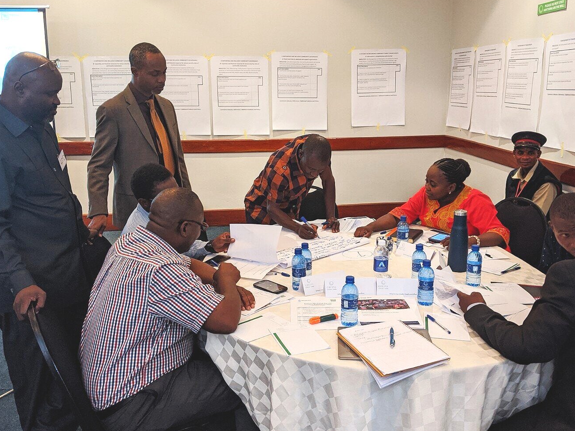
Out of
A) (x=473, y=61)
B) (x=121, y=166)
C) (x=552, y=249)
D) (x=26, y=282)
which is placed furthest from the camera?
(x=473, y=61)

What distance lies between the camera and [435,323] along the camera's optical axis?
175cm

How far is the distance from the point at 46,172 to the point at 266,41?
132 inches

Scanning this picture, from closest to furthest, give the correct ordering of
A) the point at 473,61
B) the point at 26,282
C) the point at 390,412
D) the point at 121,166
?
the point at 390,412 < the point at 26,282 < the point at 121,166 < the point at 473,61

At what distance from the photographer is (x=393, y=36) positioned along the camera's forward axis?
5079 mm

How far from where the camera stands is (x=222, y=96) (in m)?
5.04

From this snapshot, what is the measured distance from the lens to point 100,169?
123 inches

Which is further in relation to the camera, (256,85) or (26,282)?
(256,85)

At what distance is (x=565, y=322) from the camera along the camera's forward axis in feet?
4.53

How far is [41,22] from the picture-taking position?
4551 mm

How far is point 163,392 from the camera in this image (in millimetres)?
1730

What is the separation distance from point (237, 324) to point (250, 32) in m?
3.89

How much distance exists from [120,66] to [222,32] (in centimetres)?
104

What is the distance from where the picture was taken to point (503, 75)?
4.18m

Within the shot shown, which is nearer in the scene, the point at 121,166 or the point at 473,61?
the point at 121,166

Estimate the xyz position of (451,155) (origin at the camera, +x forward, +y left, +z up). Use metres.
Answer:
(5.30, -1.78, 0.66)

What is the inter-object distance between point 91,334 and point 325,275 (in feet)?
3.11

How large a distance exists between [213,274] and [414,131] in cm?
390

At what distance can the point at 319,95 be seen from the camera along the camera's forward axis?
5.12 m

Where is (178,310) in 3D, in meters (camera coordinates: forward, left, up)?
(1.62, 0.35, -0.30)

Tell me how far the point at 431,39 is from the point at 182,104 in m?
2.68

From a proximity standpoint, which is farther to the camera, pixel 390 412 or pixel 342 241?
pixel 342 241

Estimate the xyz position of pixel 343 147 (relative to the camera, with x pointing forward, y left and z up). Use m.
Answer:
(5.28, -0.60, 0.73)
